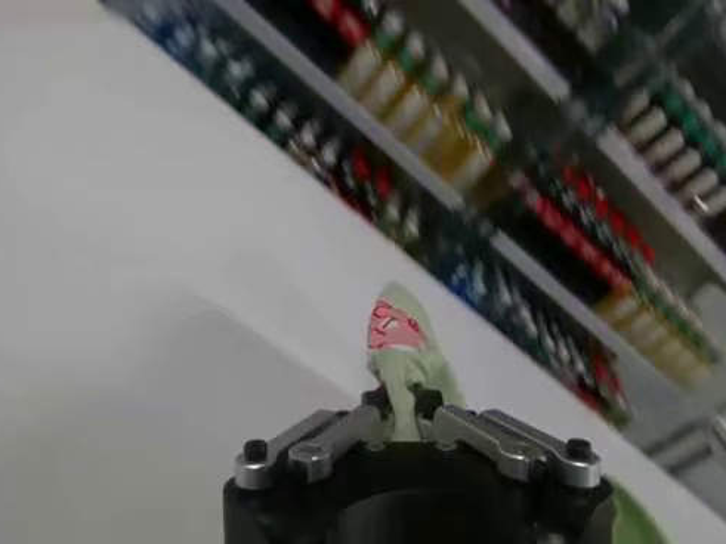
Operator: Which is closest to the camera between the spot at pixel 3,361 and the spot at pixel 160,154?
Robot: the spot at pixel 3,361
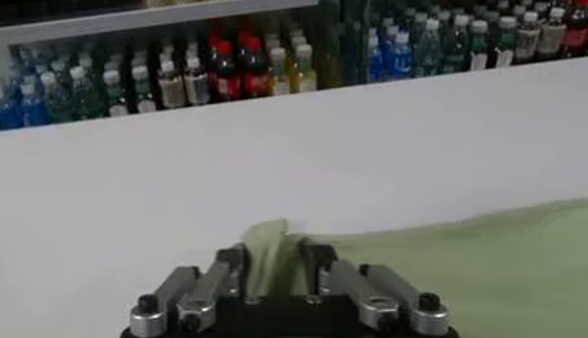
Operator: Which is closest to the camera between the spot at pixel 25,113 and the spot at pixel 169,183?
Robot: the spot at pixel 169,183
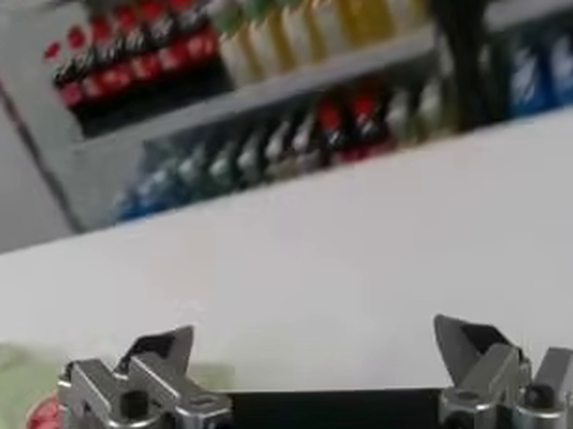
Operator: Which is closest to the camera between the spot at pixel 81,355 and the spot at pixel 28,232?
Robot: the spot at pixel 81,355
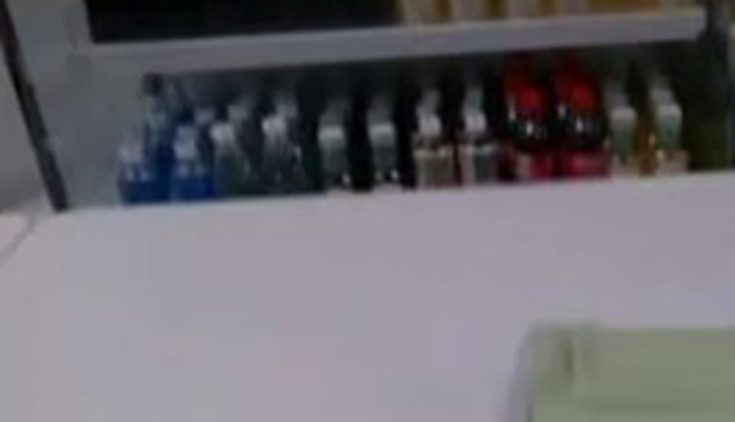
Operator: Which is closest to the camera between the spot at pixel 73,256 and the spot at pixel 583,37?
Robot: the spot at pixel 73,256
